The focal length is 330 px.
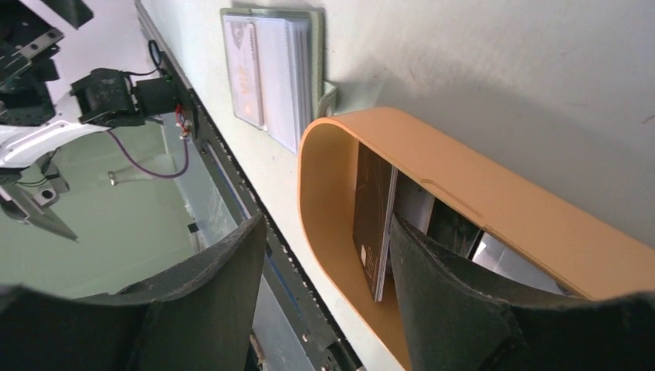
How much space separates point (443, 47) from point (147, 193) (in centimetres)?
162.3

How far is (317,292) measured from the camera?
1.142 feet

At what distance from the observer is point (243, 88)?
0.311 m

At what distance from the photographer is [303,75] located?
0.721 ft

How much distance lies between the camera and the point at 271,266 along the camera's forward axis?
1.425 feet

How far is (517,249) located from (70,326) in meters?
0.099

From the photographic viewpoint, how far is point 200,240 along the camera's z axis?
0.985 meters

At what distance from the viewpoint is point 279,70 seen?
0.238 m

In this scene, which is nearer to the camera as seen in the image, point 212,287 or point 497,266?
point 212,287

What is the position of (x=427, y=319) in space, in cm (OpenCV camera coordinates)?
(2.7, 3.8, 9.3)

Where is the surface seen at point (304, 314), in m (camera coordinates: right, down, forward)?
(-0.030, 0.150, 0.390)

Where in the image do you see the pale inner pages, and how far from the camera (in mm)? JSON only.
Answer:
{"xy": [270, 69], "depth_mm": 249}

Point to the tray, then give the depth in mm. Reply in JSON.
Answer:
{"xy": [478, 201], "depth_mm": 107}

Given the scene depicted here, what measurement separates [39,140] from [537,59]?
0.686 m

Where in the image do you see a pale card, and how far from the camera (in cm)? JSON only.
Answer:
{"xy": [414, 208], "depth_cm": 15.6}

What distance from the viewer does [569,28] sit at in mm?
102

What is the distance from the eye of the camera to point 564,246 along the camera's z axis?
0.310ft

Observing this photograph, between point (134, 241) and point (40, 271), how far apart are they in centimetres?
36.6

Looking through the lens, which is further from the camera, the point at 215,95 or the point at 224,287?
the point at 215,95

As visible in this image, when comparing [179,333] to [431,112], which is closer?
[179,333]

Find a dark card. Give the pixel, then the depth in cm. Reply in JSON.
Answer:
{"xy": [371, 216], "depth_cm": 18.1}
